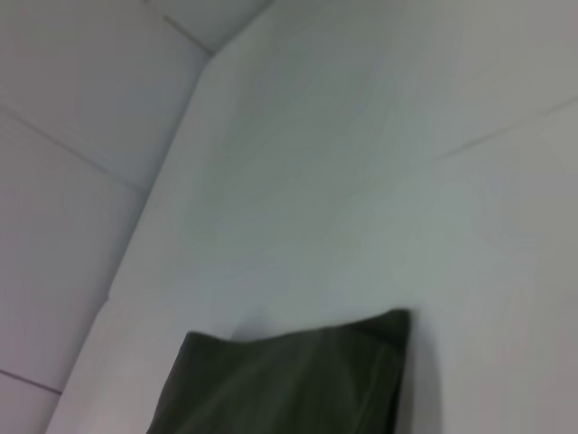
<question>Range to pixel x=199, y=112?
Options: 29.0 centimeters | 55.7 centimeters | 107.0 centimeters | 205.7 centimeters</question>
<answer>107.0 centimeters</answer>
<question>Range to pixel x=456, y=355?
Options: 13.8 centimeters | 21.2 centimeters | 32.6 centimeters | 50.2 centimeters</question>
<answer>32.6 centimeters</answer>
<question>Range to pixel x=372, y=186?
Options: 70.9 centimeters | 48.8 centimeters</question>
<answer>48.8 centimeters</answer>
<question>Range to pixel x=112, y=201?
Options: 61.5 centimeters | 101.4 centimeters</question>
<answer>101.4 centimeters</answer>
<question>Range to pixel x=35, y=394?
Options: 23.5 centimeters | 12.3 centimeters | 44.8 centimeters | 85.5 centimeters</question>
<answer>85.5 centimeters</answer>
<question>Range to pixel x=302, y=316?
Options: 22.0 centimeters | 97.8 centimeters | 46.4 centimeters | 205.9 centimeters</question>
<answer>46.4 centimeters</answer>
